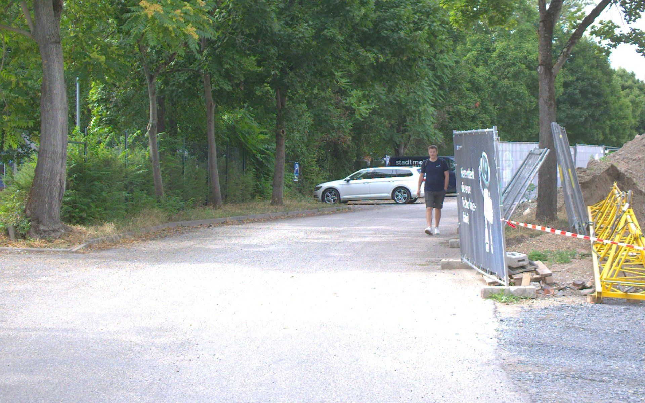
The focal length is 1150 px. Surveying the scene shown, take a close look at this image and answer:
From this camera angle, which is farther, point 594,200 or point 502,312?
point 594,200

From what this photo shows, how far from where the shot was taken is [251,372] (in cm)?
868

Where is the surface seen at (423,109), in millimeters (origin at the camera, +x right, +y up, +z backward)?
(4690, 3970, -52535)

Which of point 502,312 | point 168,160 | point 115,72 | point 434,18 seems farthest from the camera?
point 434,18

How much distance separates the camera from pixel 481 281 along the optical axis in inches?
597

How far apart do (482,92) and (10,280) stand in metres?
54.5

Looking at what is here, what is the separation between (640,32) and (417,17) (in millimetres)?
9728

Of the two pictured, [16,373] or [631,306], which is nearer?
[16,373]

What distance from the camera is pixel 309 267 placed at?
17.3 m

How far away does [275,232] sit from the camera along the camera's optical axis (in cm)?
2434

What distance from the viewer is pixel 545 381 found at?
337 inches

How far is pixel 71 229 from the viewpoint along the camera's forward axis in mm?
20240

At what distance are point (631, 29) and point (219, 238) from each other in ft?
32.9

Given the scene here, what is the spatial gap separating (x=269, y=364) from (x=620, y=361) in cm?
287

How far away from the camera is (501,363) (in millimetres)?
9146

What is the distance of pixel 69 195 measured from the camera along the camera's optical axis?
20340 millimetres

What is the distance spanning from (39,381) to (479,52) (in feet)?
200

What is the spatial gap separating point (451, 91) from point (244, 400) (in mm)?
48574

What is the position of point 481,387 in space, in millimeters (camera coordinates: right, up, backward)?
(1150, -1350, -8225)

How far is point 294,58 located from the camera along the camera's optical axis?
32.8 m

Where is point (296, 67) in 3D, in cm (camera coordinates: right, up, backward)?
(-63, 348, -3111)

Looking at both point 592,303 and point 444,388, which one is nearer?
point 444,388

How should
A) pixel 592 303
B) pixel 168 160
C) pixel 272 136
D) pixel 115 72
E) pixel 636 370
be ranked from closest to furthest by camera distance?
pixel 636 370
pixel 592 303
pixel 115 72
pixel 168 160
pixel 272 136
